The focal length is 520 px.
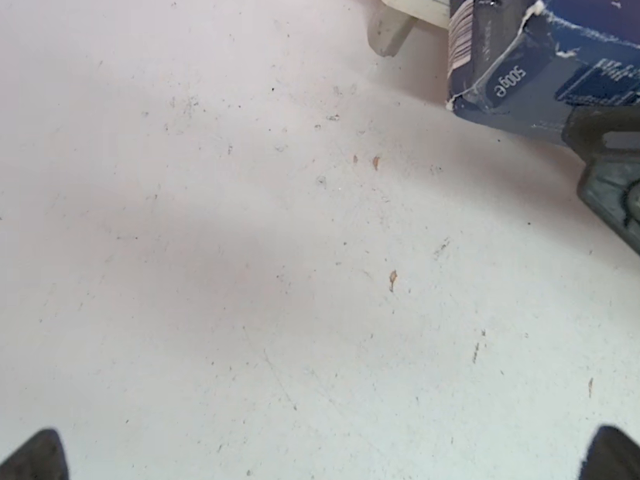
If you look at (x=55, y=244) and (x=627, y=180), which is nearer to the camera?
(x=627, y=180)

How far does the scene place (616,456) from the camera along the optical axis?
9.0 cm

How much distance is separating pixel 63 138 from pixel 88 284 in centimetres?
7.3

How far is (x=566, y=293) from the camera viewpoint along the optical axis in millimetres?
304

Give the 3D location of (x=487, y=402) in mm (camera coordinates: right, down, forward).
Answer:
(86, 76, 280)

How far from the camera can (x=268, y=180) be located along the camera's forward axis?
0.284m

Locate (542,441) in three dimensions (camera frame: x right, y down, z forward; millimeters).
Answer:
(114, 94, 281)

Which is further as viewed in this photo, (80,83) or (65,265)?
(80,83)

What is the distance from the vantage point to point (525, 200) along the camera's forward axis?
314mm

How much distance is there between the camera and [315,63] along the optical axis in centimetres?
30.7

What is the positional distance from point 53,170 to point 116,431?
12.1 centimetres

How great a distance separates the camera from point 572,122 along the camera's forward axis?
215 mm

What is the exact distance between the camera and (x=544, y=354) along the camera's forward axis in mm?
293

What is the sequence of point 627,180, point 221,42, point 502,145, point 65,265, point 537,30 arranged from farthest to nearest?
point 502,145
point 221,42
point 65,265
point 537,30
point 627,180

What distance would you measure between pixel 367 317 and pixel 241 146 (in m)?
0.109

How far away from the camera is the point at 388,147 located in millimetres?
304

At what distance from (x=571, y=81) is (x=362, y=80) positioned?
5.41 inches

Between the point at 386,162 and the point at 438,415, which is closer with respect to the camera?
the point at 438,415

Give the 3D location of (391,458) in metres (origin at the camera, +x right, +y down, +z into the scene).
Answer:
(0.035, 0.096, 0.265)

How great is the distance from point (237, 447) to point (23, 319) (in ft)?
0.367

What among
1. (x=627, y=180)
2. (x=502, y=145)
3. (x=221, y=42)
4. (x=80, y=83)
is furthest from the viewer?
(x=502, y=145)

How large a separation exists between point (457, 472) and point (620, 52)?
0.194 meters

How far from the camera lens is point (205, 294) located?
0.866 feet
